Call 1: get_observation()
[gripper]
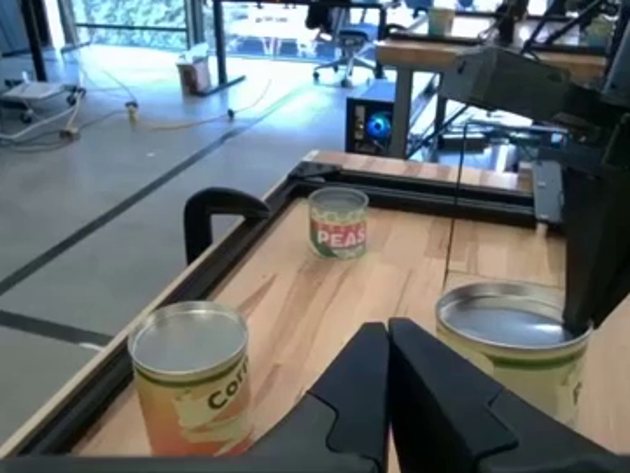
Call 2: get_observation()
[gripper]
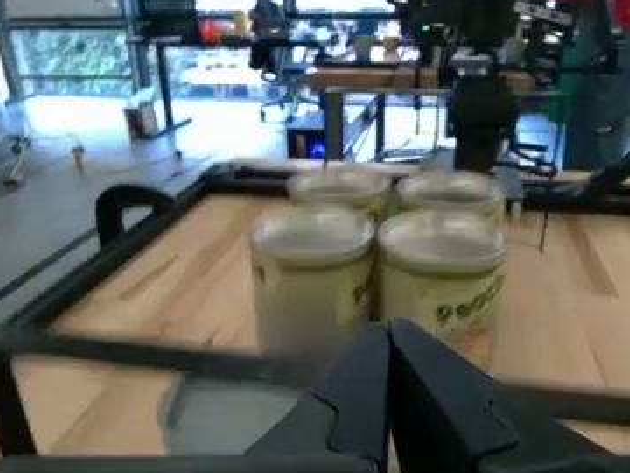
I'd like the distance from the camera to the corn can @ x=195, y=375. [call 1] 0.31 m
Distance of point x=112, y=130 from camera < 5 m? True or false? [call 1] true
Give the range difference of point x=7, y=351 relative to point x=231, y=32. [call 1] -3.17 m
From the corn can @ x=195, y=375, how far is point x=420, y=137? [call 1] 2.57 m
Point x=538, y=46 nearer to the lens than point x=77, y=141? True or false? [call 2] true
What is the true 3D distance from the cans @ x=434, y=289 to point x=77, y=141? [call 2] 4.56 m
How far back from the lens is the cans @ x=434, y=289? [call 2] 0.27 m
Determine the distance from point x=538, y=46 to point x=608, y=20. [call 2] 1.45 m
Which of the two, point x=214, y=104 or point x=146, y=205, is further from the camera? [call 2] point x=214, y=104
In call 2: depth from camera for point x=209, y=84 5.00 m
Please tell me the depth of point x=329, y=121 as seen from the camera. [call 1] 4.05 m
